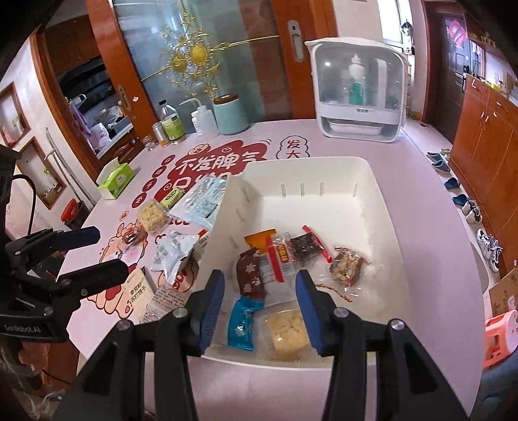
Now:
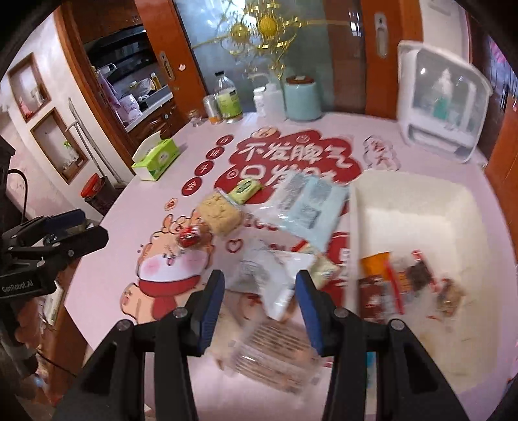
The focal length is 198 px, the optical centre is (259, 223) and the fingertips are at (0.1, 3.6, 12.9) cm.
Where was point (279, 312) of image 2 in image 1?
[173, 279]
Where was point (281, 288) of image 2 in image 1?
[175, 261]
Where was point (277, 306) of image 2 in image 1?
[172, 274]
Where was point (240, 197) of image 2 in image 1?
[167, 203]
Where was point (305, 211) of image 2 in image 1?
[206, 205]
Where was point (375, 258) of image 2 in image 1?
[258, 235]
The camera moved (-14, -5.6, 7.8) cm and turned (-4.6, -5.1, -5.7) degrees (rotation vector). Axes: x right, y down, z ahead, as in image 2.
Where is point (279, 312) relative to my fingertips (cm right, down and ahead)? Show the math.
Match in image 1: (173, 279)
Lens distortion: too large to triangulate
Depth: about 22.0 cm
Right of the camera: about 2.4 cm
Down from the camera: about 10.8 cm
From the fingertips = (right, down, depth) - fingertips = (2.4, 10.8, 22.0) - (0.1, 3.6, 12.9) = (2.3, 7.2, 9.1) cm
If I closed now, would that point be between the fingertips? no
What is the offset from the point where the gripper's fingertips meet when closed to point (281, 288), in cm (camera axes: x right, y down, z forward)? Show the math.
Match in image 1: (175, 261)
Lens distortion: too large to triangulate
Depth: about 23.1 cm
Right of the camera: about 2.6 cm
Down from the camera: about 7.9 cm
From the fingertips = (right, down, depth) - fingertips = (2.6, 7.9, 23.1) - (0.1, 3.6, 12.9) = (2.5, 4.3, 10.2) cm
If I closed now, would that point be between the fingertips? no
